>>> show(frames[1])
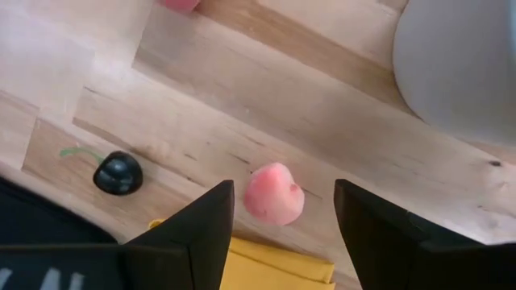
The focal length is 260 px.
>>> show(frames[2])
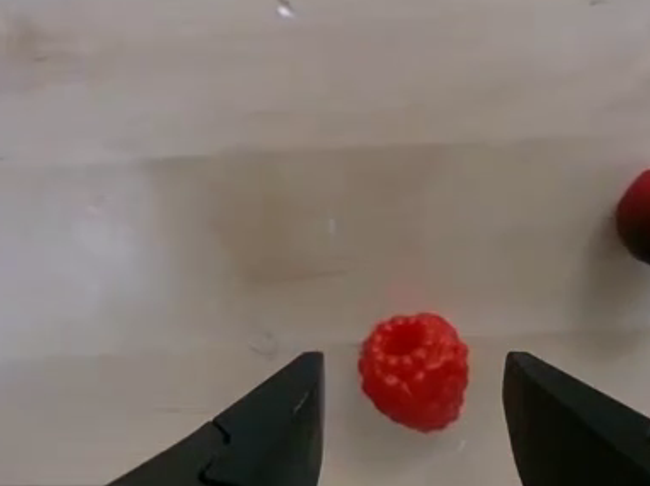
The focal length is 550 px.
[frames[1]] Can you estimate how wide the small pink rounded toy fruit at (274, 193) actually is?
It's about 1.1 inches across.
